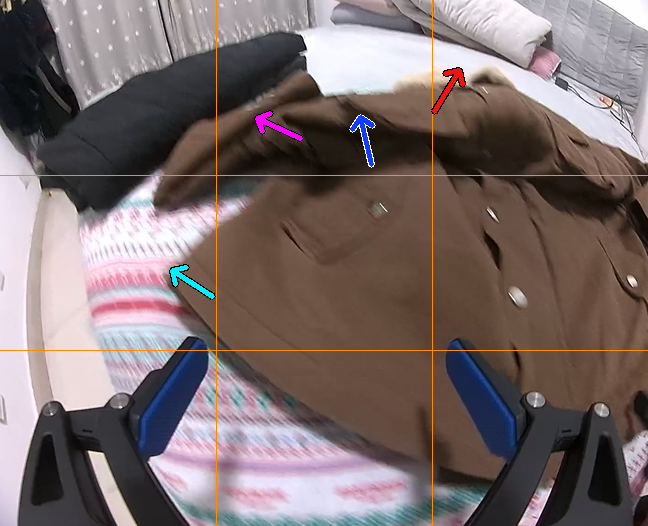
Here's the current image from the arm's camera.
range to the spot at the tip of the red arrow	68 cm
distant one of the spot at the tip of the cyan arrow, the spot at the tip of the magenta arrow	the spot at the tip of the magenta arrow
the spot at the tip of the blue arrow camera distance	23 cm
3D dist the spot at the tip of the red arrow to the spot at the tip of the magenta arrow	80 cm
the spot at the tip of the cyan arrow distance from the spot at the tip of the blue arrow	20 cm
